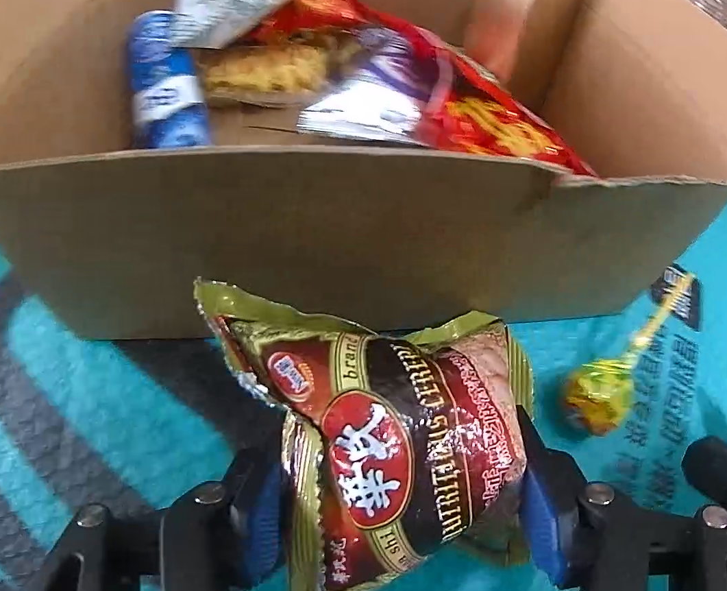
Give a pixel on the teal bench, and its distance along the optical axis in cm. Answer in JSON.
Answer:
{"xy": [58, 419], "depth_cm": 11.9}

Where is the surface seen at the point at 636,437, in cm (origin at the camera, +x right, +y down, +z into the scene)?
(10.7, 5.7, 13.4)

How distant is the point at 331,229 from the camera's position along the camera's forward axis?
0.089 metres

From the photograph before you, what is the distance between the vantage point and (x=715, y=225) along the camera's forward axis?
21.5cm

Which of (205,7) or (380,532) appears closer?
(380,532)

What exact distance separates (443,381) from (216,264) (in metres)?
0.060

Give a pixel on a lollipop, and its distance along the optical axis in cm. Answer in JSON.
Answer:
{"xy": [596, 404], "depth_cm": 12.2}

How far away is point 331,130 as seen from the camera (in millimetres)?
145

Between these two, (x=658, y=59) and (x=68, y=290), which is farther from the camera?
(x=658, y=59)

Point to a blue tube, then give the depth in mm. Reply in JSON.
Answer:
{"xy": [166, 90], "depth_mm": 137}

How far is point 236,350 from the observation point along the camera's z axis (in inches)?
3.36

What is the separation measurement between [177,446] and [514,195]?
0.122 m

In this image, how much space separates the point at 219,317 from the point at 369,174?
4.3 cm

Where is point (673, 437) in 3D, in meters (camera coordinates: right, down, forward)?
(0.129, 0.060, 0.134)

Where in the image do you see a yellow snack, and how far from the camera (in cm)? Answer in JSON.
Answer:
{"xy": [264, 73], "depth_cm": 18.3}

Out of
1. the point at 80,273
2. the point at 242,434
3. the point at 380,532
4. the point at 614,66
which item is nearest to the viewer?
the point at 380,532

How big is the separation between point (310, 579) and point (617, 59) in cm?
23.0

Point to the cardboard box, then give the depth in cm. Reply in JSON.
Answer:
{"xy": [334, 241], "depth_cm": 9.3}

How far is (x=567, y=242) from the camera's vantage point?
10.1cm

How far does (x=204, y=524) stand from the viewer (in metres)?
0.067

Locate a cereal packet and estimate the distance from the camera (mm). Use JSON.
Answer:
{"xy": [401, 448], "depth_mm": 79}

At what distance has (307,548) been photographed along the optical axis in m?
0.076

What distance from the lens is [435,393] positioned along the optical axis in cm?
8.6
